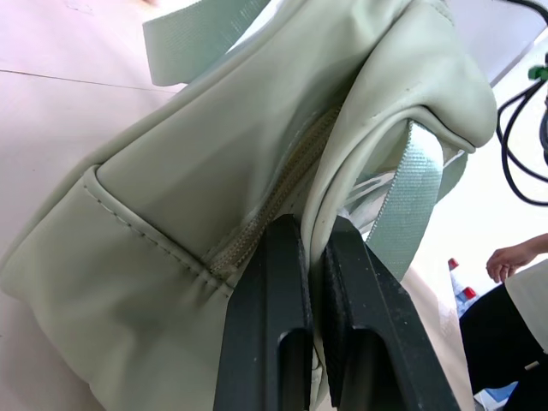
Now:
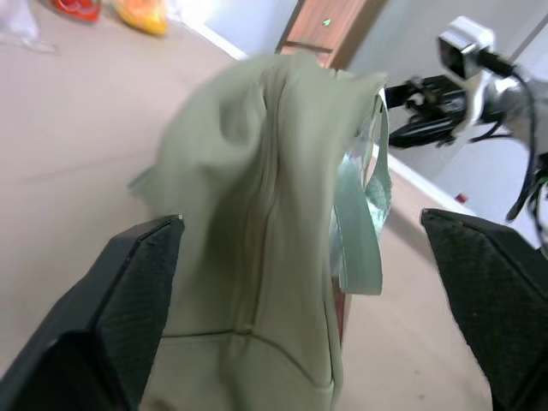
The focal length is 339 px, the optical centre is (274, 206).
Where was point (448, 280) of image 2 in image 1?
on the gripper
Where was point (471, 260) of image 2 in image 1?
on the gripper
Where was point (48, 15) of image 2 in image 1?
out of view
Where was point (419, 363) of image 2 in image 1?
hidden
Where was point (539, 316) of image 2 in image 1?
on the gripper
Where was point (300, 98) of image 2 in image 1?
out of view
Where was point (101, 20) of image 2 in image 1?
out of view
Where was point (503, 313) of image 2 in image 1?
on the gripper
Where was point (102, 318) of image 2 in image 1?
on the gripper
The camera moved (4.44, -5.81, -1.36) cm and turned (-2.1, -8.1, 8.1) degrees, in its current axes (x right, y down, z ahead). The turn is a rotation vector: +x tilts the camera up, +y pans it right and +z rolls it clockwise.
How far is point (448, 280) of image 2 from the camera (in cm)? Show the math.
Same point in image 1: it moves with the camera, so can't triangulate
Estimated depth ≈ 9.1 cm
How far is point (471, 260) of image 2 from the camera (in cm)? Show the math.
Same point in image 1: it moves with the camera, so can't triangulate
Estimated depth ≈ 7.9 cm
